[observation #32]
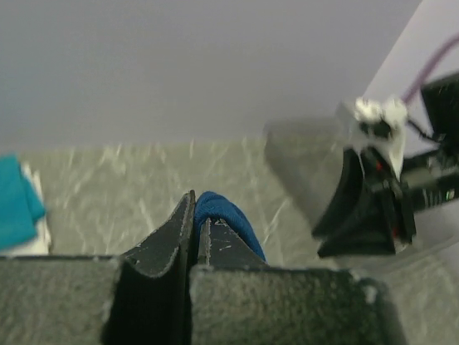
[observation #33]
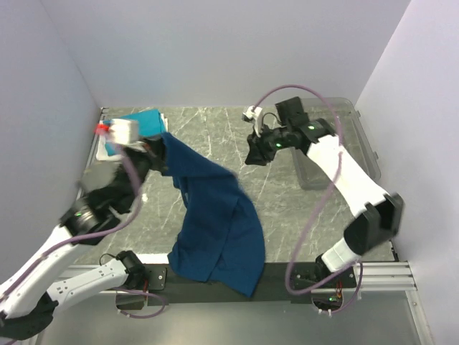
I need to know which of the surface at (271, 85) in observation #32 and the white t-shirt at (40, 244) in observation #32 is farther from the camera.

The surface at (271, 85) in observation #32.

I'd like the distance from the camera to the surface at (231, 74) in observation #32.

733 millimetres.

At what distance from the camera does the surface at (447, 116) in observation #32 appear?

316 millimetres.

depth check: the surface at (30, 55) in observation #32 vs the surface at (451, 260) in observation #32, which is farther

The surface at (451, 260) in observation #32.

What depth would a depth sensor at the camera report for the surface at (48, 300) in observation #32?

31 millimetres.

